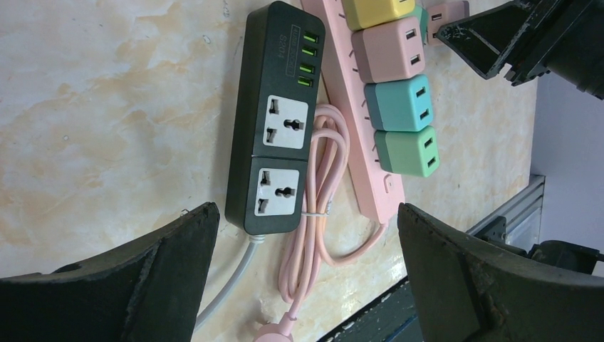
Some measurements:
If you read the image row by row starting at the bottom edge, which of the teal adapter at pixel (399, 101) or the pink power strip at pixel (378, 184) comes up first?
A. the pink power strip B. the teal adapter
-> A
Wedging a spacer between the teal adapter and the black power strip at pixel (283, 40), should it be placed just right or left of the black power strip at pixel (283, 40) in the image?
A. left B. right
-> B
After turning this image 90 degrees to the left, is the teal adapter in the bottom or top half?
A. top B. bottom
-> A
If I tell someone standing where the camera is to look left of the pink power strip at pixel (378, 184) to find the black power strip at pixel (283, 40), is that correct advice?
A. no B. yes
-> B
